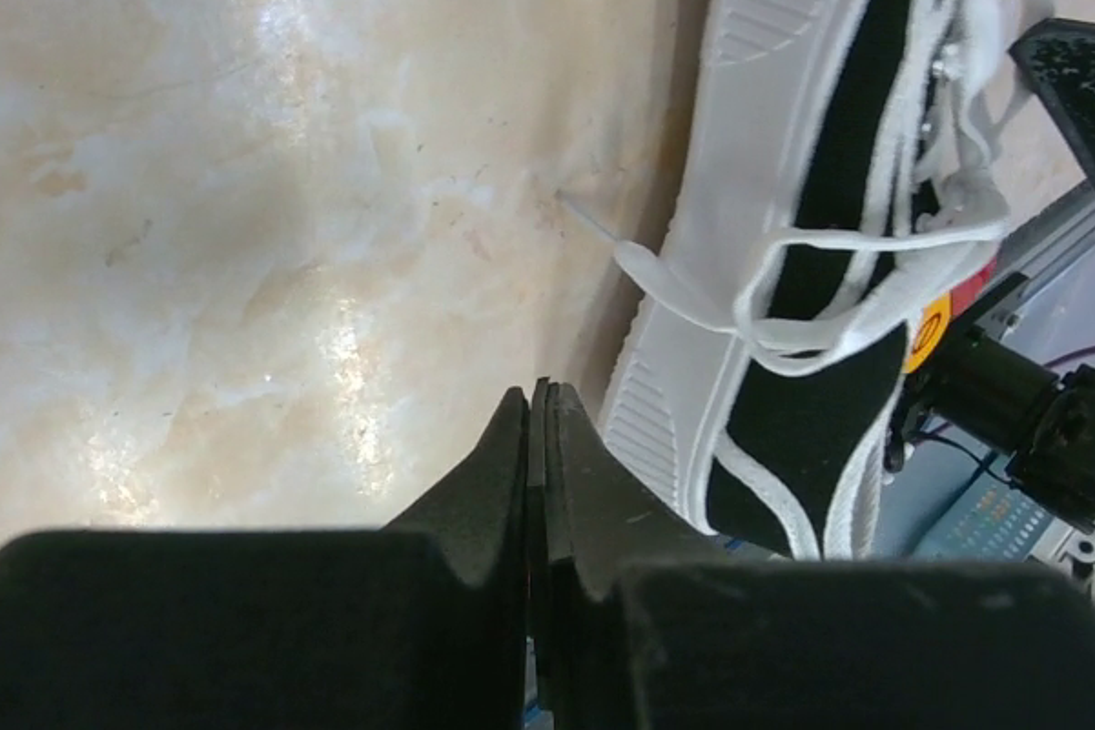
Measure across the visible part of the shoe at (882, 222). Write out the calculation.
Physical size: about 7.5 cm
Edges: (691, 153), (987, 260)
Size in pixels = sqrt((987 - 691)^2 + (260 - 153)^2) = 315 px
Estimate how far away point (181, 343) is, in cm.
15.3
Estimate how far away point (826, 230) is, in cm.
17.7
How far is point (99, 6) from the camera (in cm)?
11.5
